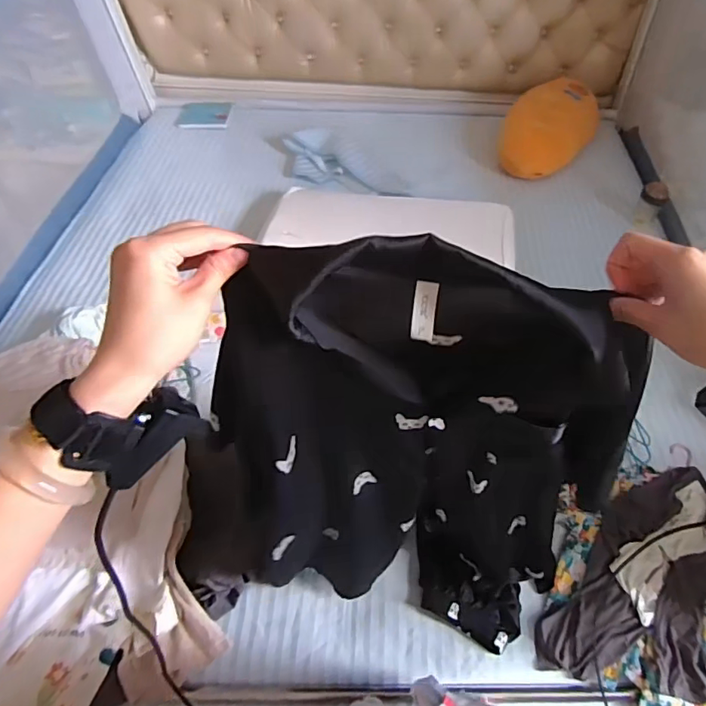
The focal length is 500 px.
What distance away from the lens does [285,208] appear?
1.39 m

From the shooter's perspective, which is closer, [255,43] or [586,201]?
[586,201]

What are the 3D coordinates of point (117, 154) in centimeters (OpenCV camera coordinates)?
(-72.2, -63.6, 170.0)

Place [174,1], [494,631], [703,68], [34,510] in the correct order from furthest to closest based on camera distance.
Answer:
[174,1] > [703,68] > [494,631] > [34,510]

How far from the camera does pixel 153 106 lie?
1.90 metres

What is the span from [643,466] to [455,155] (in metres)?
1.16

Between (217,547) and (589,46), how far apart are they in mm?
1866

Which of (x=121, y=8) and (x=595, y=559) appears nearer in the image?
(x=595, y=559)

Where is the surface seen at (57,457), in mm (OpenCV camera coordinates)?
(-167, 60, 324)

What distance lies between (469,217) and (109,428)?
1.06 meters

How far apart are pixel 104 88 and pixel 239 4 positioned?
515mm

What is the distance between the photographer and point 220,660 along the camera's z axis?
2.761 ft

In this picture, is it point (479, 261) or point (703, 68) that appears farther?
point (703, 68)

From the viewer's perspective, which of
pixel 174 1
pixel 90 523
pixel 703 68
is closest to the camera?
pixel 90 523

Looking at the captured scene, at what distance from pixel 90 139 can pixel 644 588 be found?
2.02 m

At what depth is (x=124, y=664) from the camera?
32.68 inches

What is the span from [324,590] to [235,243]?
2.364ft

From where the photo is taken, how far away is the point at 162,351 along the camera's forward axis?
336mm

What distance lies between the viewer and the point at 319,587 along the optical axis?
0.90 meters

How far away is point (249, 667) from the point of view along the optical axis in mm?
837

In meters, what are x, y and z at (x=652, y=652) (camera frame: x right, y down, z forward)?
(0.489, 0.482, 0.750)

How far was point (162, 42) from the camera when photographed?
1778mm

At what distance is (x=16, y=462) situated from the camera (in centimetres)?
32.1
